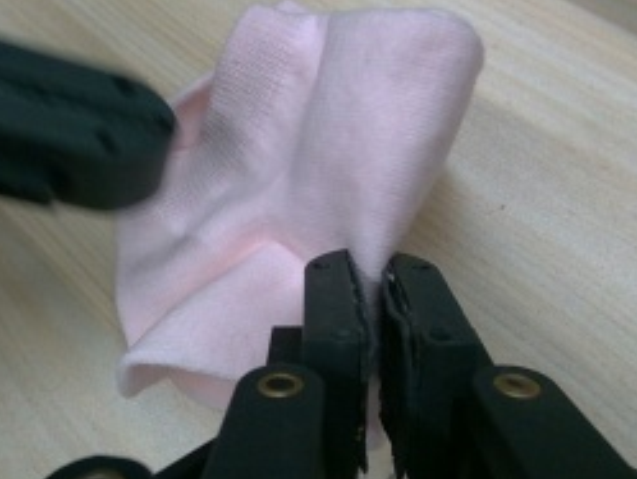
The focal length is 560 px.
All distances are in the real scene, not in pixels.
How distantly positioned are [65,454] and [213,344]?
0.250 feet

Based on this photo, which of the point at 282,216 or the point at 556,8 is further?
the point at 556,8

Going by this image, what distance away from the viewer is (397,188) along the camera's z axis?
0.088m

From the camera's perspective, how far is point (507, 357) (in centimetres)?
12.8

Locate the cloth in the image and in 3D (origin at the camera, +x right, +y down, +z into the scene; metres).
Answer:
(341, 149), at (0.004, -0.015, 0.094)

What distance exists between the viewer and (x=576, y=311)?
128mm

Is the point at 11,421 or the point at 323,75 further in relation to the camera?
the point at 11,421

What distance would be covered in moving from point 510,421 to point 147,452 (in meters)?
0.108

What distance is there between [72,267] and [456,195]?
10.9cm

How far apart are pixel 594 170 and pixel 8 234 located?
0.166 meters

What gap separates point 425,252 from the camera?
5.51 inches

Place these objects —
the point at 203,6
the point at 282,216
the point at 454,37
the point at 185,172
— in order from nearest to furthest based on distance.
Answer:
the point at 454,37
the point at 282,216
the point at 185,172
the point at 203,6

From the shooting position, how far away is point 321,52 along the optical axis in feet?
0.336

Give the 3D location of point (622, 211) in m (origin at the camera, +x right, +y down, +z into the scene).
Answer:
(0.073, -0.007, 0.133)

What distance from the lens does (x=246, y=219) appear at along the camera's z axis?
0.378 feet

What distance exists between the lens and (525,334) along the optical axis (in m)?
0.129

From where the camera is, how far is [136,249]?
132 millimetres

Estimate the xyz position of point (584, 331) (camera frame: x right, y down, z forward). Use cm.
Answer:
(6.1, 2.1, 12.6)
